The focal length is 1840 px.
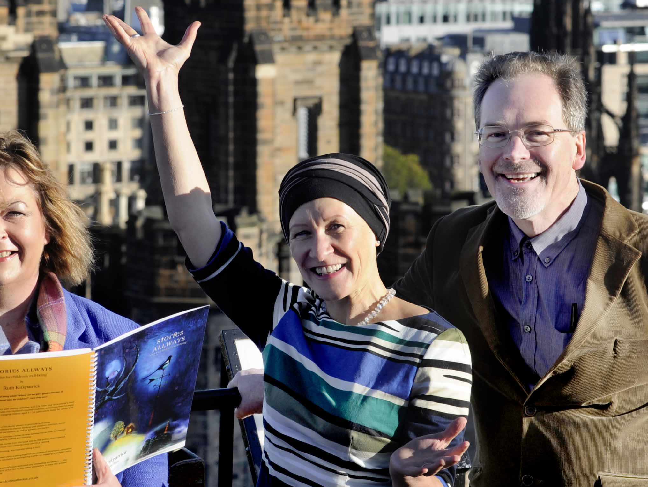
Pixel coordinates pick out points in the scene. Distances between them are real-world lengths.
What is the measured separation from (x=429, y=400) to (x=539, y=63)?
922 millimetres

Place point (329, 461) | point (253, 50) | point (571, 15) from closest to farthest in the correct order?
point (329, 461) < point (253, 50) < point (571, 15)

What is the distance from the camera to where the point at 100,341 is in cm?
431

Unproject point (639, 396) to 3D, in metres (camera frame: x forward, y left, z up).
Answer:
(4.36, -0.74, -0.36)

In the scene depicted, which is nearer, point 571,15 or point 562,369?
point 562,369

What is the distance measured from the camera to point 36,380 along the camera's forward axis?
3.92 m

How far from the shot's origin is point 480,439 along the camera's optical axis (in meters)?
4.47

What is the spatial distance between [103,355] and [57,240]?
465 millimetres

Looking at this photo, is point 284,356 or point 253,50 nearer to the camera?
point 284,356

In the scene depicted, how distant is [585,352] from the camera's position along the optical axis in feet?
14.1

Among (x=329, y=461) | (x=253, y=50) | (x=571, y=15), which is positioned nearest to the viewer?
(x=329, y=461)

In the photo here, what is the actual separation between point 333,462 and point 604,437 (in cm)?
67

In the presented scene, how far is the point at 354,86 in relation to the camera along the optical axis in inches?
1353

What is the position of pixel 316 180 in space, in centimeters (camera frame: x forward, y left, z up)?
(420, 2, 14)

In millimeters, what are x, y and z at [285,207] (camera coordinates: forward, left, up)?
(4246, 89, 83)

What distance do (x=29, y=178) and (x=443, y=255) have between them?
1055 mm

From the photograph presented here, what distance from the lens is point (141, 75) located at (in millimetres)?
4743

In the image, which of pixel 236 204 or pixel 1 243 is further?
pixel 236 204

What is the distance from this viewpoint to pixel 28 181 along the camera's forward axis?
4.27 metres

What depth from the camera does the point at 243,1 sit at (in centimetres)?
3236

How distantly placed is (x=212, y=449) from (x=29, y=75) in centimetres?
950

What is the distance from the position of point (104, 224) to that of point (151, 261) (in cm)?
1073

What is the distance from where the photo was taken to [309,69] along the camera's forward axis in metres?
34.2
